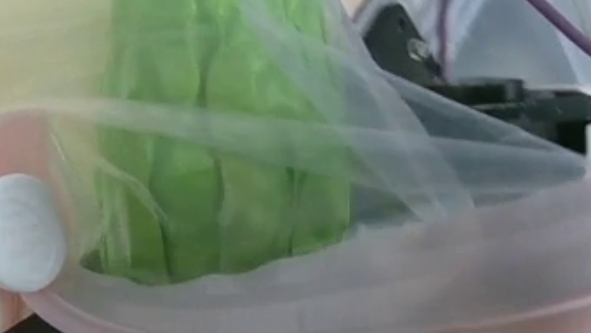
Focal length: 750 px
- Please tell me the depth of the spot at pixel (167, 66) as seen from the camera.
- 10.4 centimeters.
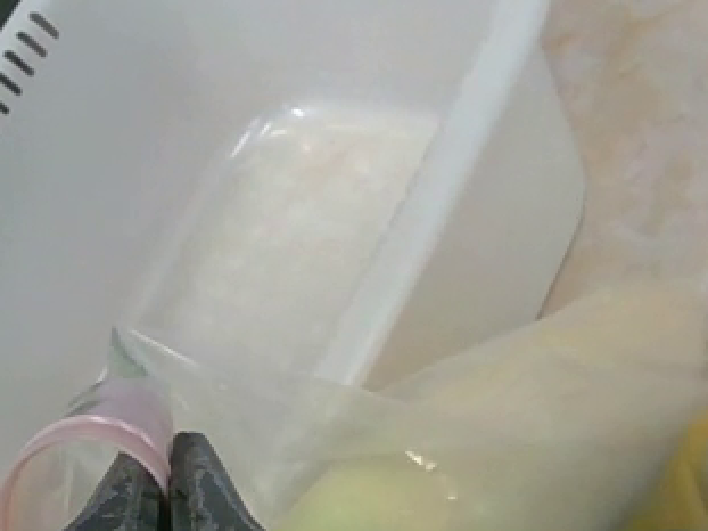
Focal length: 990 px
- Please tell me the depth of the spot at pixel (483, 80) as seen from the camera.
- 31.2 centimeters.
